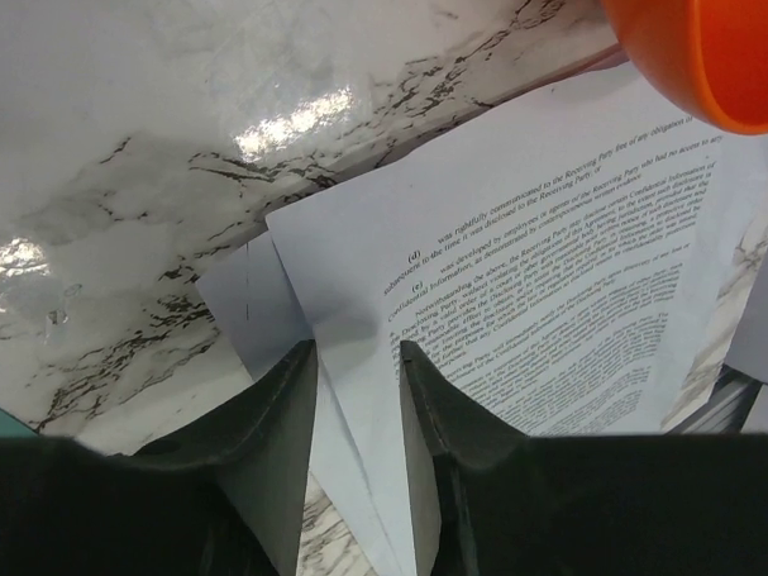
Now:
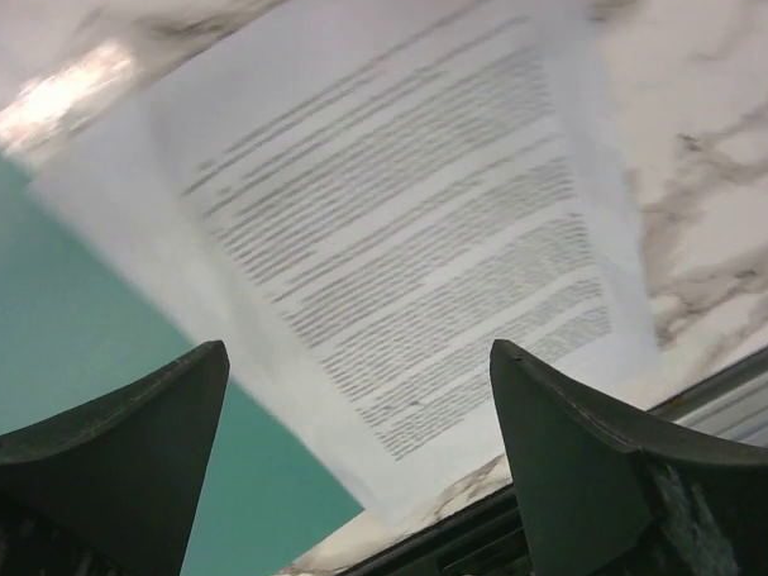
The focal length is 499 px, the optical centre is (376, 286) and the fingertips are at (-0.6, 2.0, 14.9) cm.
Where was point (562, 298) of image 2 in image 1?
[618, 384]
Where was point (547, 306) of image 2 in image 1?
[605, 393]
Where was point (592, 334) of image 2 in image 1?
[621, 414]
